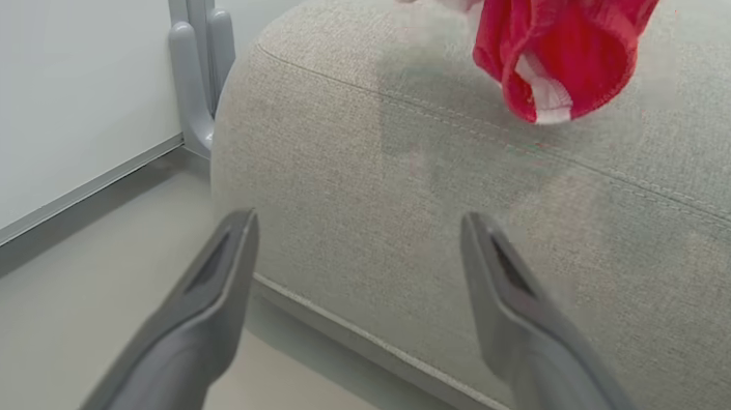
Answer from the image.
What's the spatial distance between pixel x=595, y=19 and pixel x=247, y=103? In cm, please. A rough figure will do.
26 cm
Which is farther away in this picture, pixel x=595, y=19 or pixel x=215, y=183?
Pixel x=215, y=183
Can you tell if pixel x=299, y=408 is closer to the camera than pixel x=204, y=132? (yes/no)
Yes
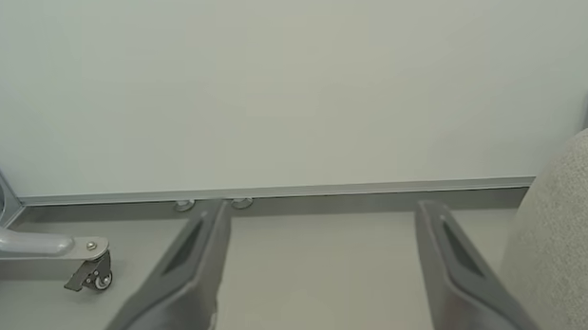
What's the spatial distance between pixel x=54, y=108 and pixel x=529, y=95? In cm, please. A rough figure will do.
70 cm
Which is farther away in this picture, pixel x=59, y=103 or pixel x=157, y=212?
Pixel x=157, y=212
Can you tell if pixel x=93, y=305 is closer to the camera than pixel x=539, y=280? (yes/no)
No
